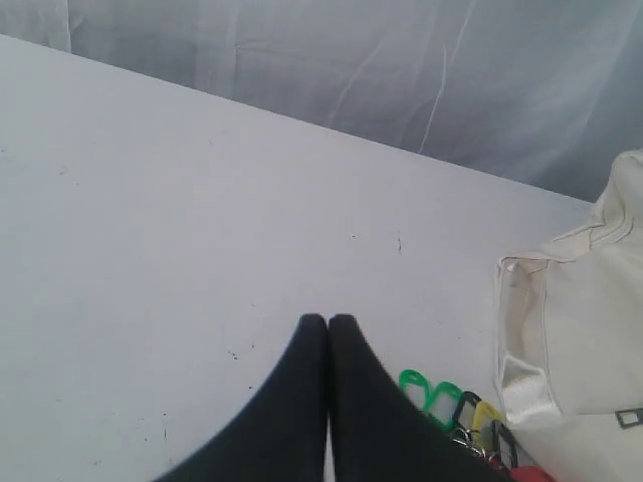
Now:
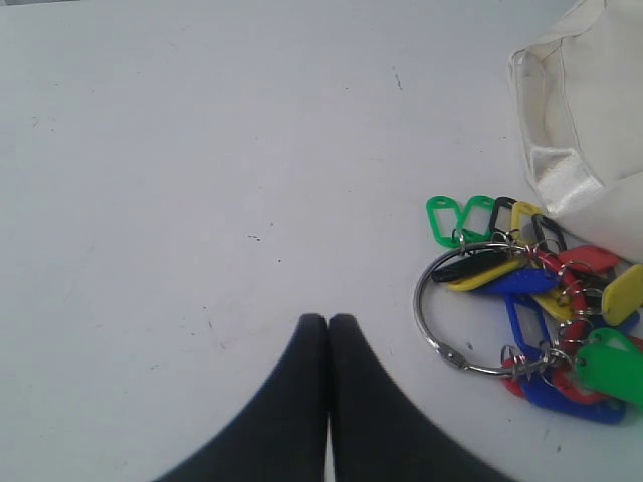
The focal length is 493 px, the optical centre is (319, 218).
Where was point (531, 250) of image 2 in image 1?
[487, 457]
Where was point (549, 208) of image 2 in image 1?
[508, 417]
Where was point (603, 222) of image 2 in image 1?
[555, 450]
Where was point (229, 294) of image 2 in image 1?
[192, 407]
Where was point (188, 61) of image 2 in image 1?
[219, 163]
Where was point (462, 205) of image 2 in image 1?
[432, 387]
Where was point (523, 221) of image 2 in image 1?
[484, 423]
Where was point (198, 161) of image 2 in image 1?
[202, 260]
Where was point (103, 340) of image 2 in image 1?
[55, 417]
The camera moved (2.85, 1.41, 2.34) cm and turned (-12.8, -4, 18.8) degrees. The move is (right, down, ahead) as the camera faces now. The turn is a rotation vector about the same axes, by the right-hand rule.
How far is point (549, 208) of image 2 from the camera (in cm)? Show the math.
Same point in image 1: (508, 417)
Lens distortion: small
Corrected for the turn = (508, 417) rotated by (12.8, 4, -18.8) degrees = (574, 230)
Shift in x = 574 - 549 = 25 px
Pixels from centre = 574 - 319 = 255 px
Depth = (focal length × move right - pixels from centre × move ahead) / shift = (493 × 2.85 - 255 × 2.34) / 25 = (1405.05 - 596.7) / 25 = 808.35 / 25 = 32.3 cm
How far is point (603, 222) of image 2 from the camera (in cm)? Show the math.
Same point in image 1: (555, 450)
Lens distortion: small
Corrected for the turn = (555, 450) rotated by (12.8, 4, -18.8) degrees = (627, 245)
Shift in x = 627 - 603 = 24 px
Pixels from centre = 627 - 319 = 308 px
Depth = (focal length × move right - pixels from centre × move ahead) / shift = (493 × 2.85 - 308 × 2.34) / 24 = (1405.05 - 720.72) / 24 = 684.33 / 24 = 28.5 cm
